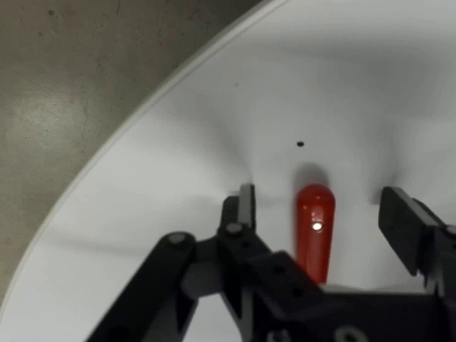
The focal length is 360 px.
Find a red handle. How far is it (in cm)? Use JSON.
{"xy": [314, 235], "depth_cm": 15.8}
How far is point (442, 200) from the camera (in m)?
0.169
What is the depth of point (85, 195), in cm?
16.4
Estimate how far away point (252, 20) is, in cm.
12.9
